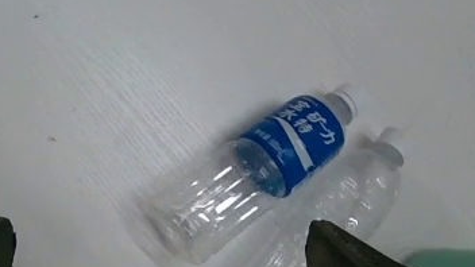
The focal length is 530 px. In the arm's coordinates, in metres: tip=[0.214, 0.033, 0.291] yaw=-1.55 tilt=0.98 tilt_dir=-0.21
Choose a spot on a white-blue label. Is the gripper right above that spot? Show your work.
White-blue label: at (301, 135)
Where the gripper would land: (58, 213)
Gap right in the image ≈ 0.178 m
Gap up in the image ≈ 0.060 m
Image right, in the arm's axes = (cos(yaw), sin(yaw)) = (cos(-1.55), sin(-1.55)) = (0.021, -1.000)
Image up, in the arm's axes = (-sin(yaw), cos(yaw)) = (1.000, 0.021)
Move = gap right × image right + gap up × image up = 0.178 × (0.021, -1.000) + 0.060 × (1.000, 0.021) = (0.064, -0.177) m
New position = tip + move = (0.214, 0.033) + (0.064, -0.177) = (0.278, -0.144) m
Length of the move = √(0.064² + (-0.177)²) = 0.188 m
Lined up (within 0.02 m)? 0.188 ≥ 0.02, so no
